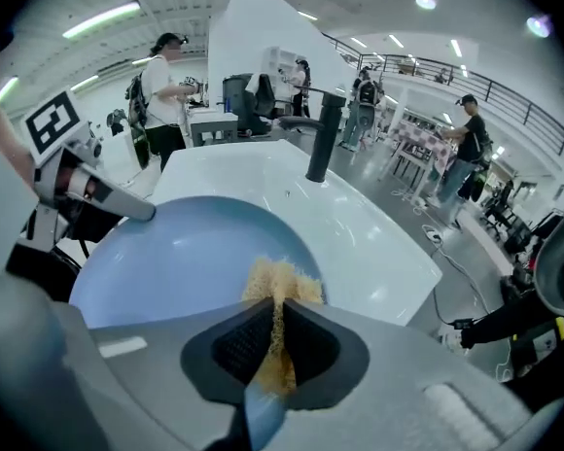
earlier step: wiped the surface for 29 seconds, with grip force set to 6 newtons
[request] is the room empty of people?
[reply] no, there are several people standing in the background.
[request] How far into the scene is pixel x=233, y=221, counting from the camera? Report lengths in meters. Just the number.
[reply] 0.175
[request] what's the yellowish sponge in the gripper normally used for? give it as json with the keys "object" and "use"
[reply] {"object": "sponge", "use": "scrubbing and cleaning dishes or surfaces"}
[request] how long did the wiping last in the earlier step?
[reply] the wiping lasted 29 seconds.
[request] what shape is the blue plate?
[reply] round and flat
